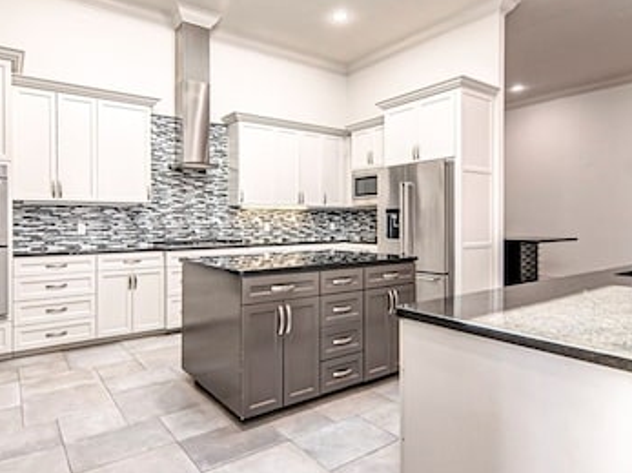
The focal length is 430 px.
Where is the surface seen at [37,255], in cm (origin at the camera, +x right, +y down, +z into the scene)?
(-239, 16, 350)

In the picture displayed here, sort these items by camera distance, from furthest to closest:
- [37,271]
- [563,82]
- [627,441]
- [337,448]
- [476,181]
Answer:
[563,82], [476,181], [37,271], [337,448], [627,441]

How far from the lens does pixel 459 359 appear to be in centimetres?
124

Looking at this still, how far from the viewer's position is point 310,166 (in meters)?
5.52

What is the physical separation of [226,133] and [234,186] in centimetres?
66

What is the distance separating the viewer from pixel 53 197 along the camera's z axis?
145 inches

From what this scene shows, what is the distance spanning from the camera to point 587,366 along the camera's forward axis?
1.02 meters

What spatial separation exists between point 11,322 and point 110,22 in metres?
3.05

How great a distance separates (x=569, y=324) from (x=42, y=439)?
8.33 ft

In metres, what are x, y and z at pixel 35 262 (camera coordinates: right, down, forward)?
(-2.40, 0.22, 3.48)

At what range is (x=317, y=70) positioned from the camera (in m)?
5.99

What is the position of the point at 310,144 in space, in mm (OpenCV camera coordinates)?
(-99, -1184, 5518)

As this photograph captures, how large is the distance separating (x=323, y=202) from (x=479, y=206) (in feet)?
6.69

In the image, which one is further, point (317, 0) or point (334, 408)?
point (317, 0)

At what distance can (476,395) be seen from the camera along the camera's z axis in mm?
1201

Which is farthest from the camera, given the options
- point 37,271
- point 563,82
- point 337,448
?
point 563,82

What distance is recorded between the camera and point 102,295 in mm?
3805

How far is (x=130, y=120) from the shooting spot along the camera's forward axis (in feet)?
13.5

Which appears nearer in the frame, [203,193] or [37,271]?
[37,271]

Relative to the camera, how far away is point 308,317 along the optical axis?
2.66 m

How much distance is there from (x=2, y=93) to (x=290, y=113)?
3.32 meters

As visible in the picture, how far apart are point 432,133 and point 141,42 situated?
10.4 ft

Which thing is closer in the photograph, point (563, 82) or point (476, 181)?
point (476, 181)
